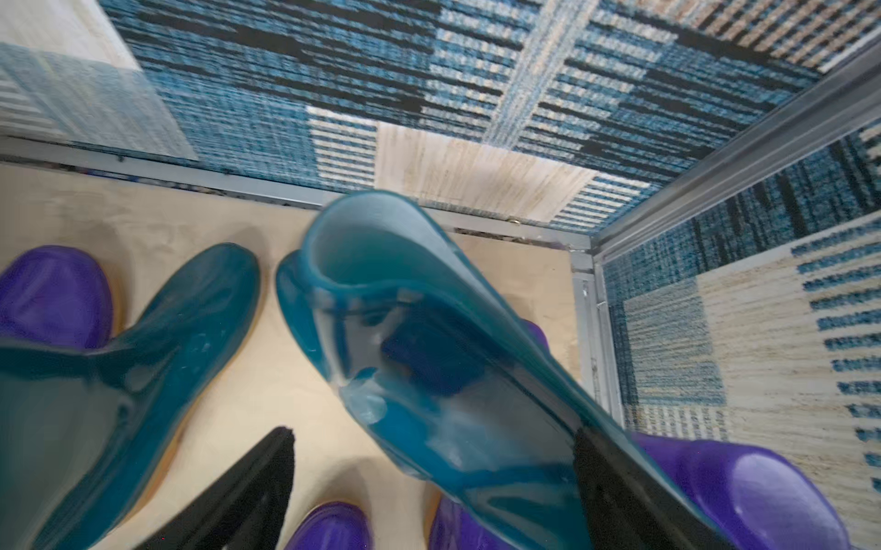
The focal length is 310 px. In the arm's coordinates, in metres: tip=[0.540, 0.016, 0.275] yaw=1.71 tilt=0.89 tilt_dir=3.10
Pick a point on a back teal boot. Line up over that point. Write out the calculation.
Back teal boot: pixel (93, 407)
Where the gripper would land: (384, 423)
Offset right in the picture ≈ -0.192 m
Offset up in the picture ≈ 0.010 m
Picture right, in the arm's axes = (cos(yaw), sin(yaw)) = (cos(1.71), sin(1.71)) = (-0.139, 0.990)
Picture up, in the arm's axes = (-sin(yaw), cos(yaw)) = (-0.990, -0.139)
Move = offset right × picture right + offset up × picture up = -0.192 × (-0.139, 0.990) + 0.010 × (-0.990, -0.139) = (0.017, -0.191) m
Goal = tip + move = (0.540, 0.016) + (0.017, -0.191) = (0.557, -0.175) m
Distance to move = √(0.017² + (-0.191)²) = 0.192 m
Lined up before the move (within 0.02 m)? 0.192 ≥ 0.02, so no
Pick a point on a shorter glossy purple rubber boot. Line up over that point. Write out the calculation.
Shorter glossy purple rubber boot: pixel (335, 528)
Where the gripper would land: (384, 423)
Offset right in the picture ≈ -0.036 m
Offset up in the picture ≈ -0.073 m
Picture right, in the arm's axes = (cos(yaw), sin(yaw)) = (cos(1.71), sin(1.71)) = (-0.139, 0.990)
Picture up, in the arm's axes = (-sin(yaw), cos(yaw)) = (-0.990, -0.139)
Move = offset right × picture right + offset up × picture up = -0.036 × (-0.139, 0.990) + (-0.073) × (-0.990, -0.139) = (0.077, -0.025) m
Goal = tip + move = (0.540, 0.016) + (0.077, -0.025) = (0.617, -0.009) m
Distance to move = √(0.077² + (-0.025)²) = 0.081 m
Lined up before the move (within 0.02 m)? 0.081 ≥ 0.02, so no
